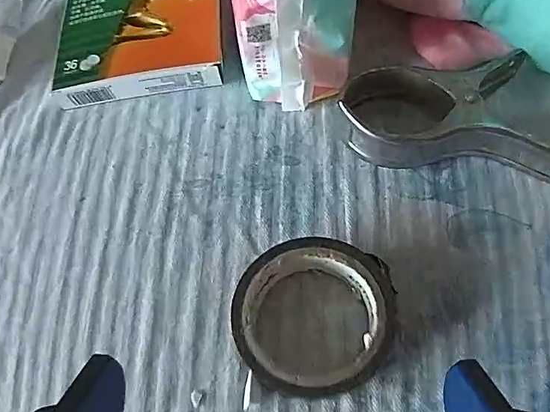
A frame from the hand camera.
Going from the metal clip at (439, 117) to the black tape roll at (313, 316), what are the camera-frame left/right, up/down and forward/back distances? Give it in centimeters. left: 5.7 centimetres, then down: 8.1 centimetres, then back: 2.0 centimetres
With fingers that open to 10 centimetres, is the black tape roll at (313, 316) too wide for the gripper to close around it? nope
